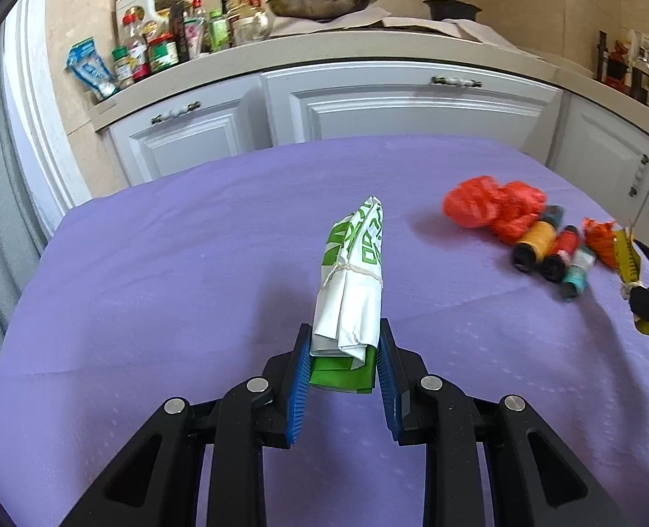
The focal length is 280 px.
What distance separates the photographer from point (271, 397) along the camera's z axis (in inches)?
2.96

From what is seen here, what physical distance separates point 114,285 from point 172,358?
0.120 metres

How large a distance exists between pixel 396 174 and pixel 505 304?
18.4 centimetres

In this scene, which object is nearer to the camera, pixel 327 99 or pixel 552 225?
pixel 552 225

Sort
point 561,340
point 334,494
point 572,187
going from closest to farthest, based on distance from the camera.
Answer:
point 334,494 < point 561,340 < point 572,187

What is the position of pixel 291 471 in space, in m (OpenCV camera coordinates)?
(-0.017, 0.097, 0.103)

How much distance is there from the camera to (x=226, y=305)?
7.10 inches

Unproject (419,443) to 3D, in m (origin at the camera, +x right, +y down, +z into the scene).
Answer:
(0.026, 0.051, 0.064)

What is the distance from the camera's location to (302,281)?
18.9 centimetres

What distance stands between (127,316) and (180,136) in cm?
49.2

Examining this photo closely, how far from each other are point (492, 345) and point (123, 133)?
2.425ft

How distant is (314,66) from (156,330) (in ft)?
1.641

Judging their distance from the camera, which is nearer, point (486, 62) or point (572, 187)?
point (572, 187)

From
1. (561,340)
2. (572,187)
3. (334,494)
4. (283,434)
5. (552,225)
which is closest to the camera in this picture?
(283,434)

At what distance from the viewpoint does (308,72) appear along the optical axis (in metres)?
0.430

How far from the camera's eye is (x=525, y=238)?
16.9 centimetres

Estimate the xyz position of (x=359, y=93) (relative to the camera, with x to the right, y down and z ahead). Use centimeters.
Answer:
(6.4, -33.5, 47.4)

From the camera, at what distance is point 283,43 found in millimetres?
409

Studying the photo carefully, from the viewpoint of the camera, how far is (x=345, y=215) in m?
0.238

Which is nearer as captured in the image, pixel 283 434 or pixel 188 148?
pixel 283 434

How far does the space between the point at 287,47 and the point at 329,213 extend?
0.418 metres

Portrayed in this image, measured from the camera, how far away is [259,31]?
0.484 meters

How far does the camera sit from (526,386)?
0.369ft
